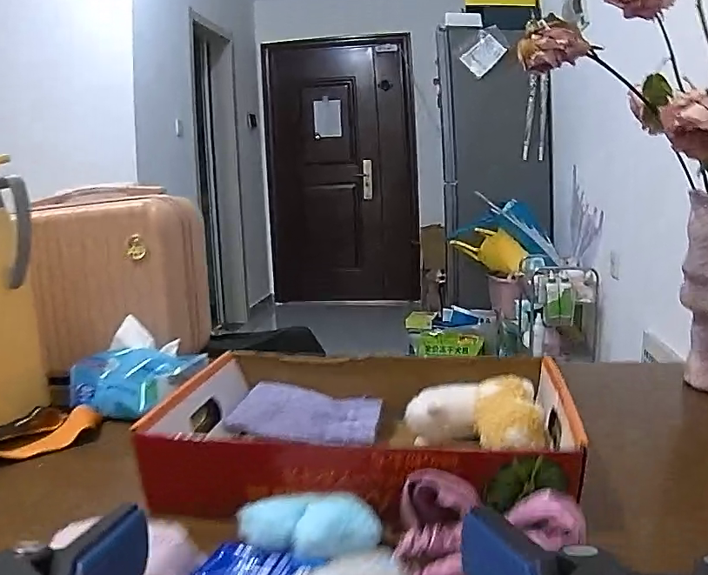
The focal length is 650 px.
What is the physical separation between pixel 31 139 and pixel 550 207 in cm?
265.2

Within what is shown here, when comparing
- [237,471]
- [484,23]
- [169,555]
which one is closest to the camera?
[169,555]

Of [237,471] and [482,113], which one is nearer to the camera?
[237,471]

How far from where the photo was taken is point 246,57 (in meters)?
4.718

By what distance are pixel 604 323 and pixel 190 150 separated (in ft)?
8.332

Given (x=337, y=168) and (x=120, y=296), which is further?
(x=337, y=168)

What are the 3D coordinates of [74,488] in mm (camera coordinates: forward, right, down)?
(506, -243, 171)

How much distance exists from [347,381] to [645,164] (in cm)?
138.6

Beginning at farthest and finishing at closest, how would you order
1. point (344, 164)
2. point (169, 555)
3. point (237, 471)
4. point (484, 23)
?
point (344, 164) → point (484, 23) → point (237, 471) → point (169, 555)

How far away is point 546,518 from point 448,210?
10.028 feet

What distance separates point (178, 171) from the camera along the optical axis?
3483mm

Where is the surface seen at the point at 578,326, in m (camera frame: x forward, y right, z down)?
(2.220, 0.805, 0.125)

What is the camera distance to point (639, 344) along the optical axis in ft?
5.682

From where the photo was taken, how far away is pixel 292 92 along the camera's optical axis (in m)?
4.981

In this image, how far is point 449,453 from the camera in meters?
0.414

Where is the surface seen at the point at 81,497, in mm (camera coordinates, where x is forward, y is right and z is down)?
(491, -230, 174)

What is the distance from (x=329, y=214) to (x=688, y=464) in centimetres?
466.3

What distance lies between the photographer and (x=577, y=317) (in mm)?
2213

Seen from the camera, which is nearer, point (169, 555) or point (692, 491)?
point (169, 555)

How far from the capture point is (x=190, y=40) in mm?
3630

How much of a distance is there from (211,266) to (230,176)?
28.24 inches

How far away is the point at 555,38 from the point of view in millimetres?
581

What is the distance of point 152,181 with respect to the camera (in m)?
3.137
